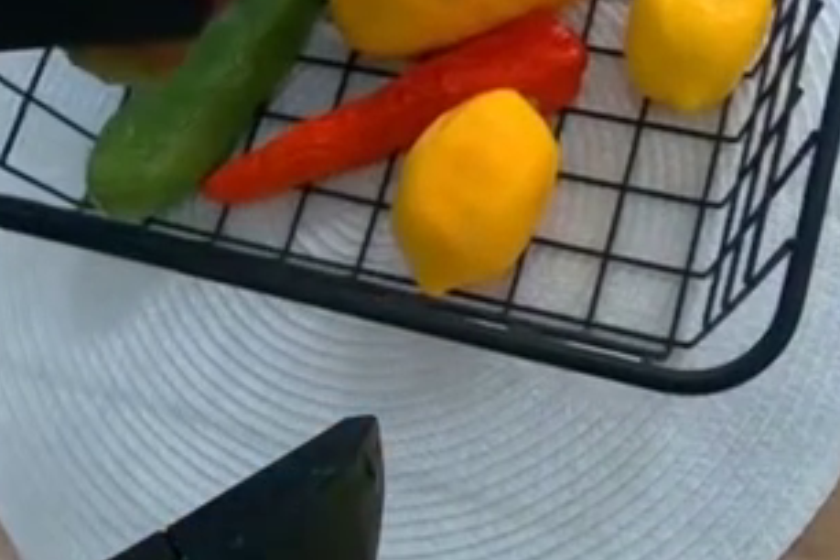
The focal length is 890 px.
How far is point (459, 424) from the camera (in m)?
0.305
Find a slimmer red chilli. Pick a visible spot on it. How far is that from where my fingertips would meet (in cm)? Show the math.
Where the fingertips would meet: at (630, 451), depth ~ 10.9 cm
Slimmer red chilli: at (399, 108), depth ~ 31.7 cm
Forward = object depth - fingertip depth = 31.7 - 10.9 = 20.8 cm
Right of the fingertips ~ -6.3 cm
Down from the fingertips ~ -8.7 cm
Total distance = sqrt(forward**2 + right**2 + down**2) = sqrt(20.8**2 + (-6.3)**2 + (-8.7)**2) = 23.4 cm
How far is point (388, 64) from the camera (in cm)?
34.3
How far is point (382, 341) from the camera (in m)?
0.315
